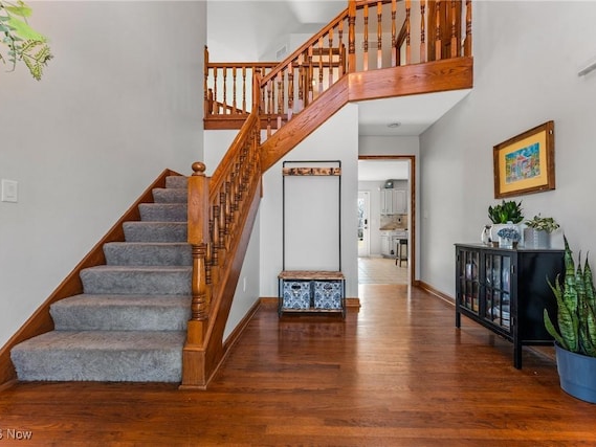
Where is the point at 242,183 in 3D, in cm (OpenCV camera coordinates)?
(-51, -37, 295)

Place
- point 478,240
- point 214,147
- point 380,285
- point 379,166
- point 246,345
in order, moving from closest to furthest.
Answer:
point 246,345 < point 478,240 < point 214,147 < point 380,285 < point 379,166

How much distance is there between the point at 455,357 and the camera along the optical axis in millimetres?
2270

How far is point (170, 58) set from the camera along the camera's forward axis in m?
3.67

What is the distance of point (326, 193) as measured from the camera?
12.4 feet

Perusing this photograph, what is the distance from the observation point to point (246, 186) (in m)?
3.08

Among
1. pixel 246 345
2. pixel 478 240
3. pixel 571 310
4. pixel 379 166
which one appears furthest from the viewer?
pixel 379 166

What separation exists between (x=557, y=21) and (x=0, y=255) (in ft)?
12.6

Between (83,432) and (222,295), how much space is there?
3.22 ft

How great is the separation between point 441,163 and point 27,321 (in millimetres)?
4462

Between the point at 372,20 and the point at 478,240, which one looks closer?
the point at 478,240

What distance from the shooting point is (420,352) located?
237 centimetres

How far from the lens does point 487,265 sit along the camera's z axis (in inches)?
95.7

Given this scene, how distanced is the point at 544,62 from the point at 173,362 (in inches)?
129

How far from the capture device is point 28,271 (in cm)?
204

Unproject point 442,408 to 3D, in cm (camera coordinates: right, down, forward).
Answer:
(77, 98, 164)

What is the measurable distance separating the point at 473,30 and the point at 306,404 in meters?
3.77

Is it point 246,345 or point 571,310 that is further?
point 246,345

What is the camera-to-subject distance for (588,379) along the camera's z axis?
1.65m

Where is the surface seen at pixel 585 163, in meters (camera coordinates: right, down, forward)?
(1.80, -0.37, 1.92)

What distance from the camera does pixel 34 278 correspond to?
6.84 ft

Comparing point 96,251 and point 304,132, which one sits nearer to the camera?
point 96,251

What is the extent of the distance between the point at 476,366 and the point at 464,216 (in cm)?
191
